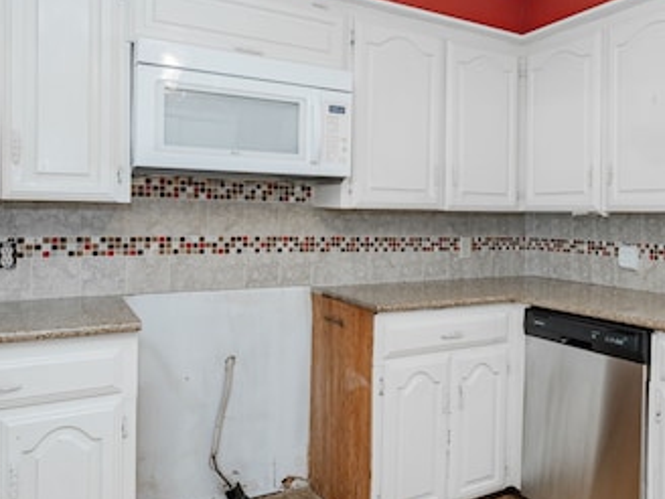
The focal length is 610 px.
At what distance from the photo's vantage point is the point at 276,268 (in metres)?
2.80

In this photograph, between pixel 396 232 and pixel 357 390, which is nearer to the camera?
pixel 357 390

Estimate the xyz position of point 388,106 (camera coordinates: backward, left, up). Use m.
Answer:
(-2.63, -0.25, 0.62)

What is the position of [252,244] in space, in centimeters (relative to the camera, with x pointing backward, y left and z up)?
(-275, 32, 3)

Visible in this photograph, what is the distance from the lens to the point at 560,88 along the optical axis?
2681 mm

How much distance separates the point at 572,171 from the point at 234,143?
146 cm

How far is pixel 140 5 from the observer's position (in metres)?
2.22

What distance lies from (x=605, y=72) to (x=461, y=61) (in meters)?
0.67

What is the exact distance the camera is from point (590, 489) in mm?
2163

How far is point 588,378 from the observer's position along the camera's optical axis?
7.03 feet

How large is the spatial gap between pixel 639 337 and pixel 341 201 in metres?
1.30

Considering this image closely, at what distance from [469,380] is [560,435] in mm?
413

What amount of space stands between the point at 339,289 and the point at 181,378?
0.72 meters

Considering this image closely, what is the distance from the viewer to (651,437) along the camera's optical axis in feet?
6.28

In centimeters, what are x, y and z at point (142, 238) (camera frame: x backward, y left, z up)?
(-258, 71, 5)

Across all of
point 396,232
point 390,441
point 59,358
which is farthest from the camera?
point 396,232

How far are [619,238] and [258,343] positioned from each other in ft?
5.67

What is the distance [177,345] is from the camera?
2.65 m

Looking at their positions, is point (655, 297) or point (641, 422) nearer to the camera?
point (641, 422)

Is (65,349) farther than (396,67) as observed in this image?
No

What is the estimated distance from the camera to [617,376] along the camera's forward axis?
202 centimetres

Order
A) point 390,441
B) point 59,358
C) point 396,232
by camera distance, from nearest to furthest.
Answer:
point 59,358
point 390,441
point 396,232

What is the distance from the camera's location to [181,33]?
2.27m
